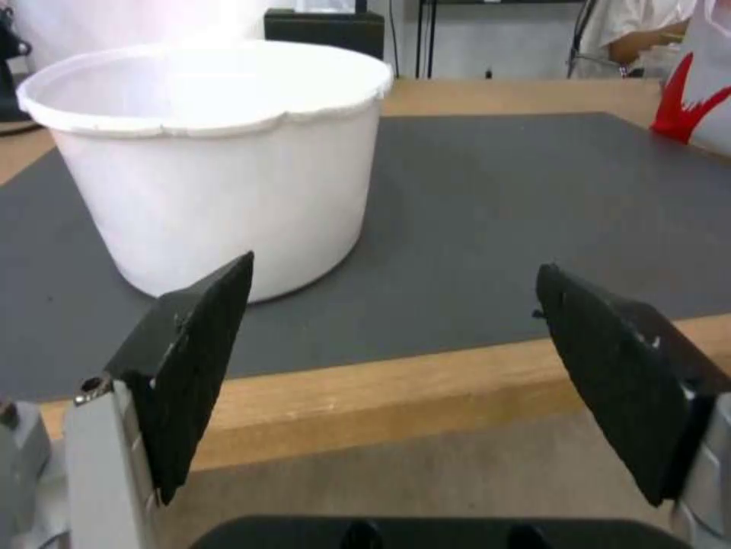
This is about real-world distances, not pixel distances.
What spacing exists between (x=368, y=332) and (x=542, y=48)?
11.430ft

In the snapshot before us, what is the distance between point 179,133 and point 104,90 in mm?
167

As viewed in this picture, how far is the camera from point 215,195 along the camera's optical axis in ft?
0.590

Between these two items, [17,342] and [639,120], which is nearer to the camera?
[17,342]

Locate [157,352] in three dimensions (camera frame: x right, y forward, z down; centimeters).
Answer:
(-4.5, 8.0, 1.2)

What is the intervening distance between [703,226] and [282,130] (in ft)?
1.159

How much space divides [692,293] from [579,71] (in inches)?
88.02

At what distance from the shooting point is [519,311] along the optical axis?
0.230 meters

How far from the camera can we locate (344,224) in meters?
0.240

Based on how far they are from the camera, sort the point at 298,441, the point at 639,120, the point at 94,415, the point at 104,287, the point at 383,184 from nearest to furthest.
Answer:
the point at 94,415
the point at 298,441
the point at 104,287
the point at 383,184
the point at 639,120

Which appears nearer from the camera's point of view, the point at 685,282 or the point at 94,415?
the point at 94,415

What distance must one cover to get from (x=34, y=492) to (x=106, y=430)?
0.023m

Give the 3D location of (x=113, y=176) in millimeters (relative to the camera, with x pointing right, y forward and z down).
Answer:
(-119, 176, -37)

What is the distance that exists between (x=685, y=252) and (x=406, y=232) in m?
0.213

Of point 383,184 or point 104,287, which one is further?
point 383,184

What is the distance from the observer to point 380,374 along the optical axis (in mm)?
193

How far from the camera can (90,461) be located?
0.062 meters

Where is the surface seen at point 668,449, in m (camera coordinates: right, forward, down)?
(0.062, 0.074, 0.026)

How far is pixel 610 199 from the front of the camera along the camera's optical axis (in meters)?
0.349

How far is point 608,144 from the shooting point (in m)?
0.473

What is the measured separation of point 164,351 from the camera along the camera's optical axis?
0.080 meters

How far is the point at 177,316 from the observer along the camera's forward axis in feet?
0.294

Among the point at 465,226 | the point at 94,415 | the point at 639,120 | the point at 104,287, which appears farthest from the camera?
the point at 639,120
